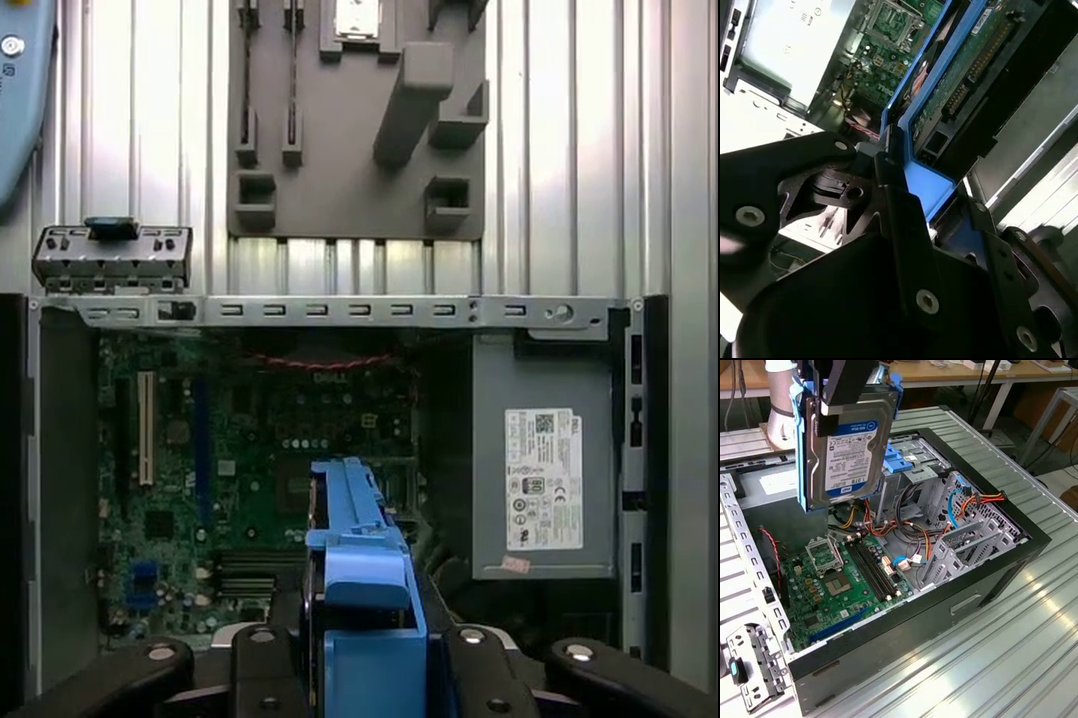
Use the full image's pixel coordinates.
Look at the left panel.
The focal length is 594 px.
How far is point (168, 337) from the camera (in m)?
0.46
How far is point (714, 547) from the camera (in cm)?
48.9
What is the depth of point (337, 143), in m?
0.47
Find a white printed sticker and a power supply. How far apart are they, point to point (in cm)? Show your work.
White printed sticker: at (543, 480), depth ≈ 32.4 cm
Power supply: at (543, 374), depth ≈ 32.4 cm
Gap in the image plane ≈ 5.8 cm
Depth gap = 32.4 − 32.4 = 0.0 cm
Straight-line distance = √(gap in the image plane² + depth gap²) = √(5.8² + 0.0²) = 5.8 cm
